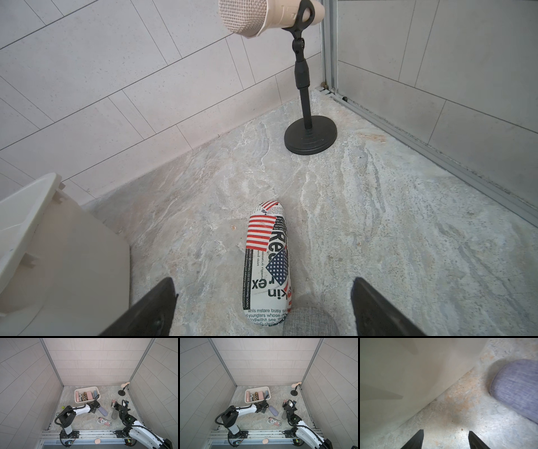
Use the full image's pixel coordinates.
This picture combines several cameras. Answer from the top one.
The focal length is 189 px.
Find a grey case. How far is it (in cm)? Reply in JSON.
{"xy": [308, 322], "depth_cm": 20.2}
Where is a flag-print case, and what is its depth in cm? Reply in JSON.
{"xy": [268, 261], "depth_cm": 24.5}
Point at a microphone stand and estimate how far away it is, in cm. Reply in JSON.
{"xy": [309, 137], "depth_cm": 40.1}
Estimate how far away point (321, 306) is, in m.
0.232
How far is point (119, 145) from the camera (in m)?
0.520
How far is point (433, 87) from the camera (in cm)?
32.2
